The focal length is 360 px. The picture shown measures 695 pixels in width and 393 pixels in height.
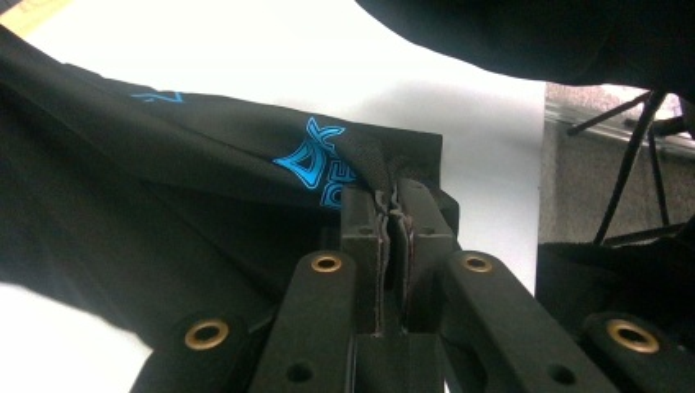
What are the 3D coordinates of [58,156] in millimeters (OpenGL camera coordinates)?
(-196, 27, -238)

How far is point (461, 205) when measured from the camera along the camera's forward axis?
0.253 meters

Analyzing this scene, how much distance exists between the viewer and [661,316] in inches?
9.45

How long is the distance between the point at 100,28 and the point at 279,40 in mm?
191

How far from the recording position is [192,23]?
364mm

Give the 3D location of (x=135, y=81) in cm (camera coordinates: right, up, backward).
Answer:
(-19.2, 10.5, -31.9)

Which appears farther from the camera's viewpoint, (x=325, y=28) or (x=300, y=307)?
(x=325, y=28)

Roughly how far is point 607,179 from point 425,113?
38.17 inches

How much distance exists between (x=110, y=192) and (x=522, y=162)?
293 mm

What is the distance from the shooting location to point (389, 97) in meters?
0.306

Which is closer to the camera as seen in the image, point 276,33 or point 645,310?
point 645,310

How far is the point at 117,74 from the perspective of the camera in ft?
1.067

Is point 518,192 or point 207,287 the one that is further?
point 518,192

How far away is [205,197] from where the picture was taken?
0.758 ft

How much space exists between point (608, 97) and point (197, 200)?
1.373 meters

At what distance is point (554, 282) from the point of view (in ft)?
0.894

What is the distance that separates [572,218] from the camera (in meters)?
0.935

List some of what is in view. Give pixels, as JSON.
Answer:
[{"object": "blue lettering", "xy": [320, 161]}]
